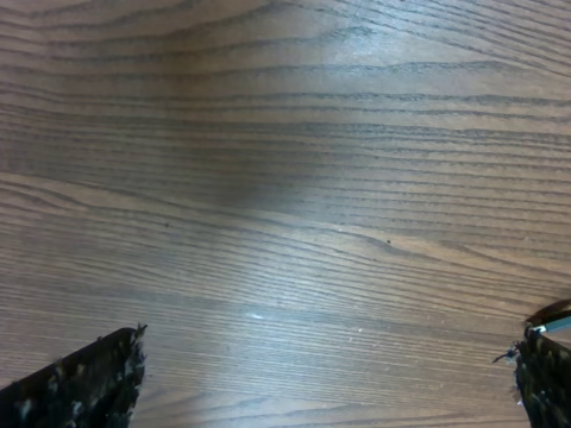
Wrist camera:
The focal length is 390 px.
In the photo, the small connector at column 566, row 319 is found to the right of the gripper.
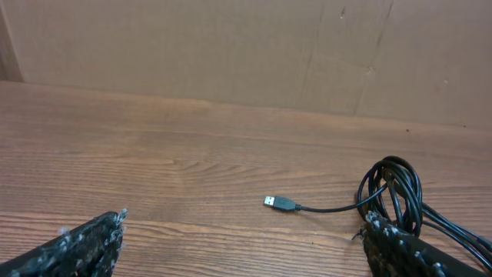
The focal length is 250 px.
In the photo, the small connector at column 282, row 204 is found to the right of the gripper.
